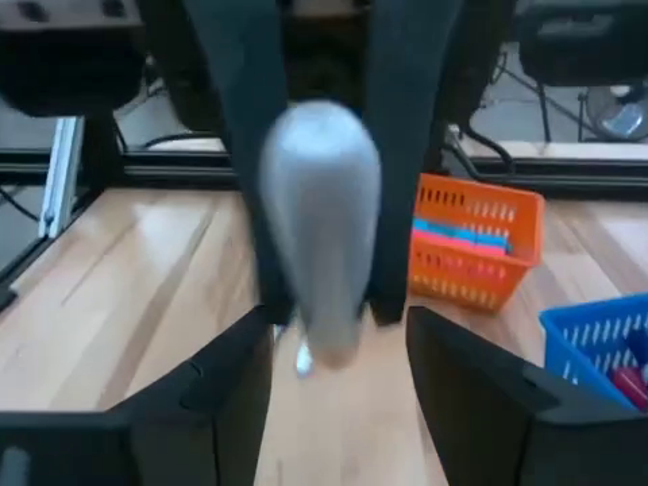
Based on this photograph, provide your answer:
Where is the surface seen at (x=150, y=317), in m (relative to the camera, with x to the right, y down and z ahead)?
(-0.129, 0.056, 0.319)

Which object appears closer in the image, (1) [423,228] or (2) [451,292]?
(2) [451,292]

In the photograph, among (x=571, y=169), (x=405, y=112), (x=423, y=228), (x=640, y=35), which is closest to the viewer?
(x=405, y=112)

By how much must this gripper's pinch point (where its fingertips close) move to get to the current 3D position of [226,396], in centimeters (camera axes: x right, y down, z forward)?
(-1.9, 0.3, -4.6)

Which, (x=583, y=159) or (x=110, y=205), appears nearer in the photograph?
(x=110, y=205)

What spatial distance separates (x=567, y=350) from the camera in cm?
23.0

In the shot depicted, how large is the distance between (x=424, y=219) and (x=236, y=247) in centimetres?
17.6

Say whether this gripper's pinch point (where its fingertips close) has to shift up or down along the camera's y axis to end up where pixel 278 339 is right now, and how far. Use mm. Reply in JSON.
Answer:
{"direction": "down", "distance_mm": 48}

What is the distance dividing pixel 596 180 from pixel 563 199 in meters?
0.045

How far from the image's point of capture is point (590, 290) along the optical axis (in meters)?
0.359

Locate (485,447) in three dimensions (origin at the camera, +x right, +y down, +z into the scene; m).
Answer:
(0.026, 0.033, 0.071)

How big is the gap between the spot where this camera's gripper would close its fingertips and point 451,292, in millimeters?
242

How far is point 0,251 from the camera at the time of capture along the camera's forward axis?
41.2 centimetres

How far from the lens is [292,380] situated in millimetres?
276

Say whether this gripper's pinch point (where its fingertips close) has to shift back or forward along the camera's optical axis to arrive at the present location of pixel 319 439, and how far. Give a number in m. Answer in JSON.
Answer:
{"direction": "forward", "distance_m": 0.132}

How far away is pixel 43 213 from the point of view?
0.414 meters

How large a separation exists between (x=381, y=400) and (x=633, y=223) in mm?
348

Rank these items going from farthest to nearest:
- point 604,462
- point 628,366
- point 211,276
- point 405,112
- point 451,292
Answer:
point 211,276 → point 451,292 → point 628,366 → point 405,112 → point 604,462

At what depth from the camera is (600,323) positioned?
0.259 m

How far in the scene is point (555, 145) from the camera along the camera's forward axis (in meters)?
0.617

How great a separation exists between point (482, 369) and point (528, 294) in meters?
0.311

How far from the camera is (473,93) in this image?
107mm

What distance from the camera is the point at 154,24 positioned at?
0.280ft

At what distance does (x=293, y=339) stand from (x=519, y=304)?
17.5 cm

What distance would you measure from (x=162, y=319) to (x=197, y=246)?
0.097 metres

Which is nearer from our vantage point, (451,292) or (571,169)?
(451,292)

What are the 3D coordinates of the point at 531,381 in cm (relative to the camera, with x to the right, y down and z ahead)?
(3.2, 2.1, 6.8)
